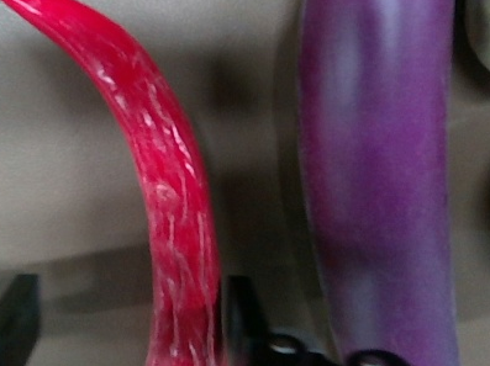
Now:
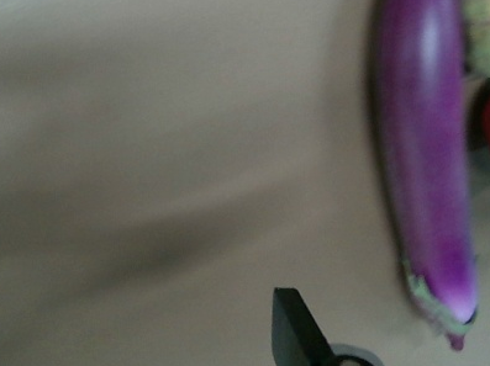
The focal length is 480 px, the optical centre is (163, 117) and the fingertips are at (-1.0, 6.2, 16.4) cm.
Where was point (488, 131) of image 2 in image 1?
out of view
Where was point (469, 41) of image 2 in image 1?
[485, 23]
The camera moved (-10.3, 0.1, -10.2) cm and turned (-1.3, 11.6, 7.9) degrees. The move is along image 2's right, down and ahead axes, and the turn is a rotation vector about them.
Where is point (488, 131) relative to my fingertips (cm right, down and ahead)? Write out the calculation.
Match in image 1: out of view, so can't triangulate
Depth: about 27.6 cm
Right of the camera: about 18.9 cm
Down from the camera: about 0.8 cm
From the fingertips = (right, down, depth) - fingertips = (18.9, 0.8, 27.6) - (-1.0, 6.2, 16.4) = (19.9, -5.4, 11.2) cm
Between the fingers? no
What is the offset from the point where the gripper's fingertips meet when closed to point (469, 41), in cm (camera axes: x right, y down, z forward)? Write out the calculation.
Match in image 1: (485, 23)
Lens distortion: small
Without the rotation = (485, 23) rotated by (1.3, -11.6, -7.9) degrees = (346, -11)
Parallax in x = 346 - 469 = -123 px
Pixels from centre = 346 - 163 = 183 px
Depth = (focal length * move right - pixels from centre * move ahead) / parallax = (480 * (-10.3) - 183 * (-10.2)) / (-123) = (-4944 - (-1866.6)) / (-123) = -3077.4 / (-123) = 25.0 cm
Right of the camera: about 16.2 cm
Down from the camera: about -4.0 cm
From the fingertips = (right, down, depth) - fingertips = (16.2, -4.0, 25.0) - (-1.0, 6.2, 16.4) = (17.2, -10.2, 8.6) cm
Between the fingers? no
